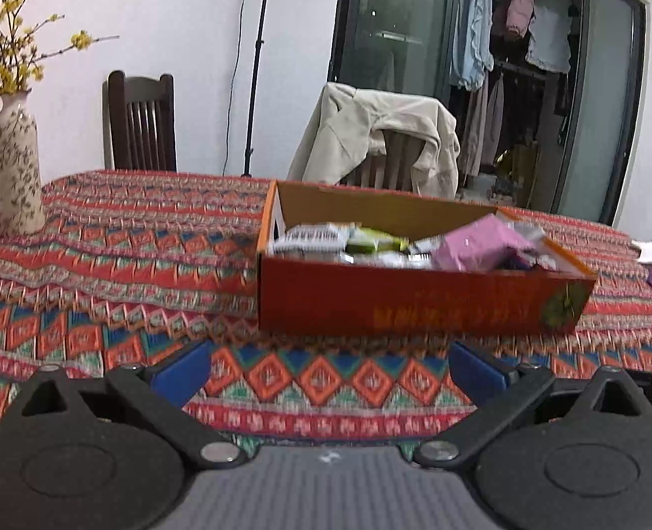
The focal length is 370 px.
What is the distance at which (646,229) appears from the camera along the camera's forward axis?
2002 millimetres

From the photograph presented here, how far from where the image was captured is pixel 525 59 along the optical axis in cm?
260.5

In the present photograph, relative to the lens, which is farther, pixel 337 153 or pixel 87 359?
pixel 337 153

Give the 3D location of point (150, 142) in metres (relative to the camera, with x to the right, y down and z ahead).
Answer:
(-0.530, -0.364, 0.997)

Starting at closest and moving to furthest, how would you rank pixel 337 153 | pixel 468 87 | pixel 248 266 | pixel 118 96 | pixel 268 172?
pixel 248 266
pixel 118 96
pixel 337 153
pixel 268 172
pixel 468 87

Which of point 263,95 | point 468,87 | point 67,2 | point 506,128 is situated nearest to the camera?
point 67,2

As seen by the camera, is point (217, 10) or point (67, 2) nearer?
point (67, 2)

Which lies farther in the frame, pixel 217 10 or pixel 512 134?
pixel 512 134

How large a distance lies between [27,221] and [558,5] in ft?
12.10

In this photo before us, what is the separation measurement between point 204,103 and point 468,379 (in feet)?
5.33

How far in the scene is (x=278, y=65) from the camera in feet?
5.62

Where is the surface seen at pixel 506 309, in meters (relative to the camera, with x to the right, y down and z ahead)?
(0.161, 0.041, 0.307)

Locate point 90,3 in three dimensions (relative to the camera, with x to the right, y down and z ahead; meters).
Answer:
(-0.521, -0.563, 0.544)

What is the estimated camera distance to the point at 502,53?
2647mm

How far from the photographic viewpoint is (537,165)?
3.54m

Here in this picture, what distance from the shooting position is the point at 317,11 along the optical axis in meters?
1.65

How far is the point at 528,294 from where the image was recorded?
0.986 feet

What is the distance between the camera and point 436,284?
0.932 ft

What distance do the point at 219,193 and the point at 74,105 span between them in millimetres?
410

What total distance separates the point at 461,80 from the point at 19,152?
2.75m

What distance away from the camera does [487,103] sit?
290.2cm

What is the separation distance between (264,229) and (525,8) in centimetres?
299.9

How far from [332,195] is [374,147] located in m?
0.85
